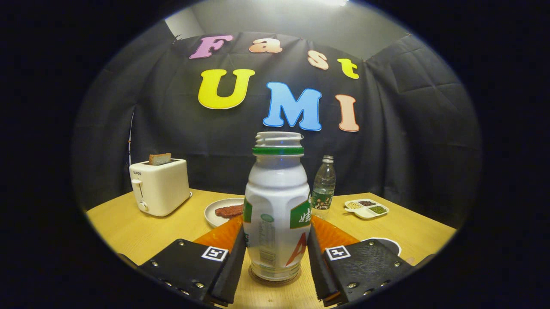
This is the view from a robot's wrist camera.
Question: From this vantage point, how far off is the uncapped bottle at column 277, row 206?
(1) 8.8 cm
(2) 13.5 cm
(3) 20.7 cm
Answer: (1)

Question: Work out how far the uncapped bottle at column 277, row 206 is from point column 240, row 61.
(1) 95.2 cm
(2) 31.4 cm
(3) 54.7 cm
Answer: (1)

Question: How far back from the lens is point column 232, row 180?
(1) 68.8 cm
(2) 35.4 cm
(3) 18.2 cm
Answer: (1)

